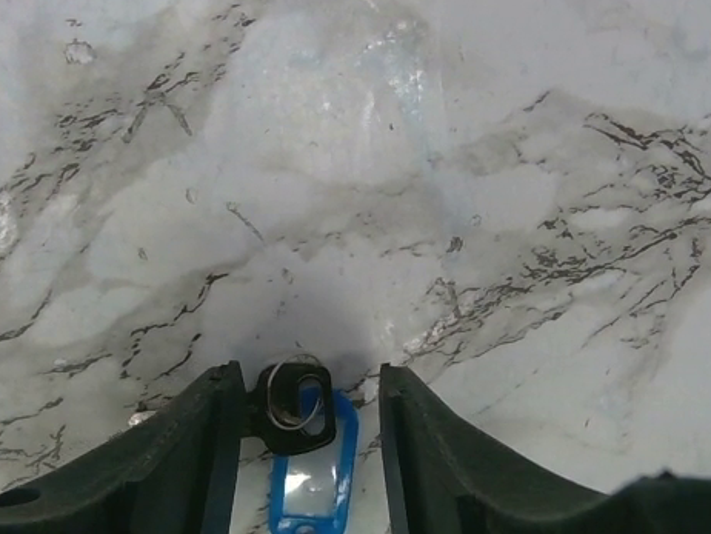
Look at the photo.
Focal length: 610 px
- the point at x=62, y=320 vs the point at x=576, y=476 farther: the point at x=576, y=476
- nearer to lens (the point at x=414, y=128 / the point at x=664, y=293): the point at x=414, y=128
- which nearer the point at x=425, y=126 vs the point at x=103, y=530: the point at x=103, y=530
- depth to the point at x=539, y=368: 17.5cm
